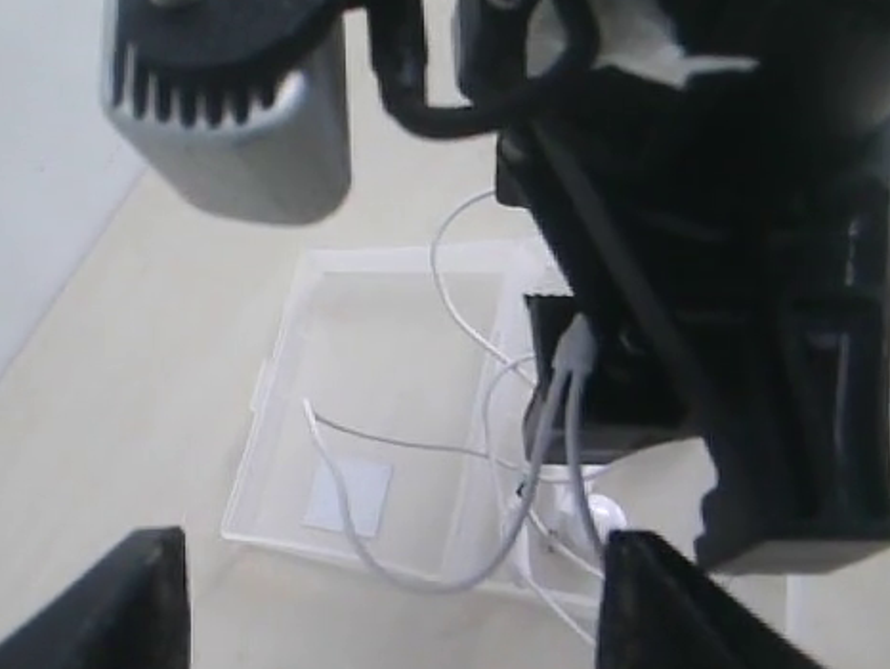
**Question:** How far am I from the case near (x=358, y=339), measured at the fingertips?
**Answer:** 23.0 centimeters.

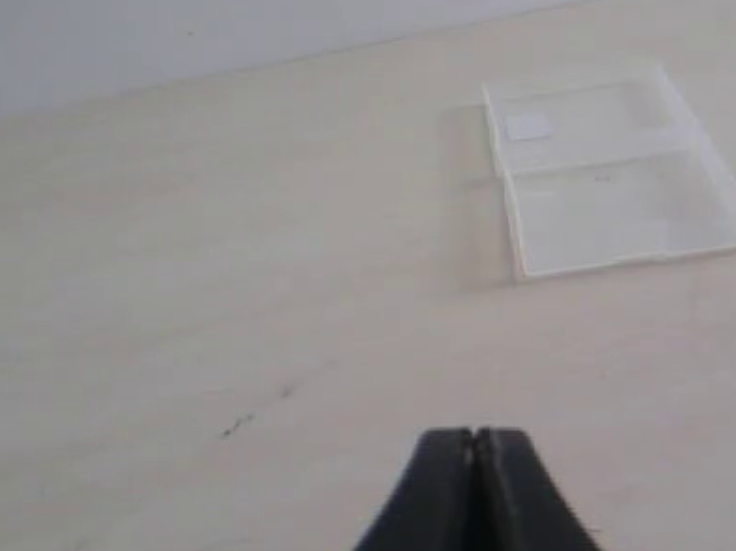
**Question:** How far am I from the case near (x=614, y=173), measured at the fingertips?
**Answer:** 38.8 centimeters.

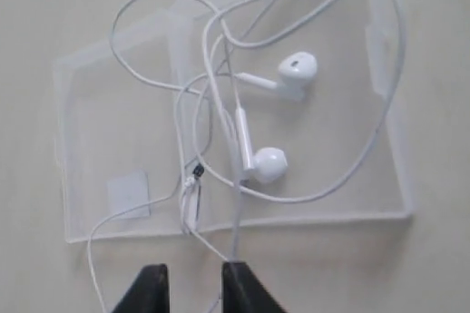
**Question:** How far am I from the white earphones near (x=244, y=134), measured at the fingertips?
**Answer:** 11.2 centimeters.

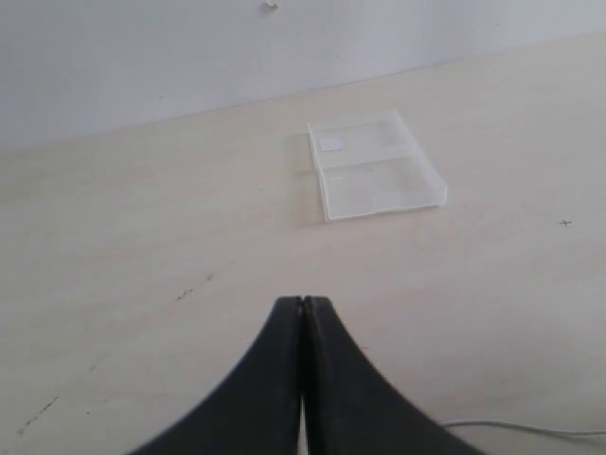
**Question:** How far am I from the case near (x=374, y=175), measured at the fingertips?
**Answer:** 37.5 centimeters.

